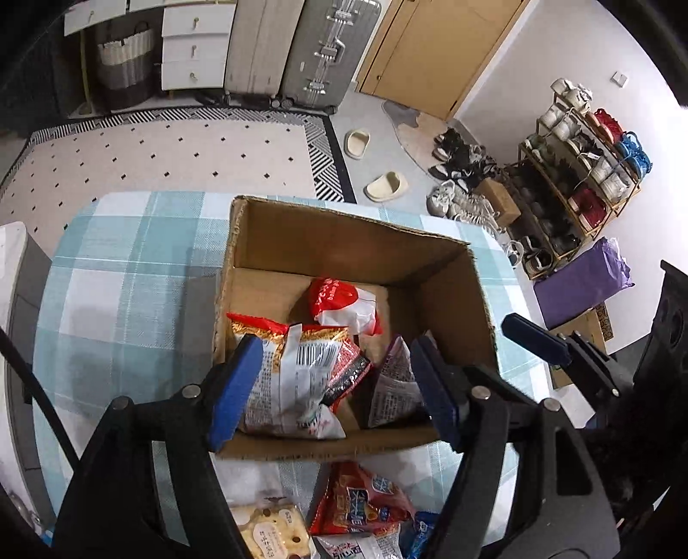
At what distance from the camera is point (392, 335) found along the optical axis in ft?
0.941

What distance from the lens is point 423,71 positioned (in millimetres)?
2208

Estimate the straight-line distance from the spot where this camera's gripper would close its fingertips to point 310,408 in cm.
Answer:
7.3

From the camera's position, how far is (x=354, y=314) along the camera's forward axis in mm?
239

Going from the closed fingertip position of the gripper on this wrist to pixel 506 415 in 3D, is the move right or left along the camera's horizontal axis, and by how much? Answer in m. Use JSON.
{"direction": "right", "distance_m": 0.050}

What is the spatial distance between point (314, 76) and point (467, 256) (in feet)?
6.119

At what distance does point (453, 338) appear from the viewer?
0.839ft

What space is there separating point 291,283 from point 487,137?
123.10 inches

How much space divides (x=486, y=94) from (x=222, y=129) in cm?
298.9

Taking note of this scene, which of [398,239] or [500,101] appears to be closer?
[398,239]

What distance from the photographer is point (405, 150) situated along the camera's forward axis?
187.7 centimetres

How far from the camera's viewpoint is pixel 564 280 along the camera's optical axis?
132.5 cm

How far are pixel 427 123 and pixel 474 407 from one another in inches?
120.26

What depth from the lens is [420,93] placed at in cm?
247.0

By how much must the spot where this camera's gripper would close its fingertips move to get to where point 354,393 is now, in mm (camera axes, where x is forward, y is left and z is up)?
(105, -17, -83)

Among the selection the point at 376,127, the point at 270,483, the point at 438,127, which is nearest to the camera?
the point at 270,483

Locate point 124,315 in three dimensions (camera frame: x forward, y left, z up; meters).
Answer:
(0.204, 0.216, -0.046)

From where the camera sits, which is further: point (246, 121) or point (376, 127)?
point (376, 127)

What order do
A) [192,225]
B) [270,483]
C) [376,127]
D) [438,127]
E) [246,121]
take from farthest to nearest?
[438,127] > [376,127] > [246,121] > [192,225] > [270,483]

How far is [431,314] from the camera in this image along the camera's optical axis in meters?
0.294

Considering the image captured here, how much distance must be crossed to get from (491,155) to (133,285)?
3.098 meters

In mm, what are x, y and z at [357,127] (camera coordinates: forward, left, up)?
(1810, -151, 1088)

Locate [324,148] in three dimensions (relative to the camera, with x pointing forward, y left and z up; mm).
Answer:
(1452, 78, 717)

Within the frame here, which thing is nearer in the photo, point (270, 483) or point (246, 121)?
point (270, 483)

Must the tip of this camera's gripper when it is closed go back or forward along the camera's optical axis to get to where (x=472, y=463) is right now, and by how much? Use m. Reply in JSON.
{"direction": "back", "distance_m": 0.085}

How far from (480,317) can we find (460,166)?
214.9cm

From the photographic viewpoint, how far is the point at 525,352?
362 mm
